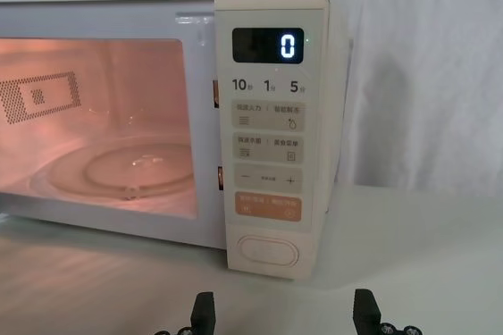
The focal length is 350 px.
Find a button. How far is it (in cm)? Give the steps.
Pixel: (265, 250)
Edges: (238, 246), (298, 255)
Apparent size = √((298 − 238)² + (255 − 246)²) = 61 px
Actual size ≈ 5.6 cm
Depth = focal length × actual size ÷ apparent size = 350 × 5.6 ÷ 61 = 32.1 cm
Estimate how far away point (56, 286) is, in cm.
33.9
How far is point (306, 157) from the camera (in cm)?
27.9
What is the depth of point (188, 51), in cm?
26.7
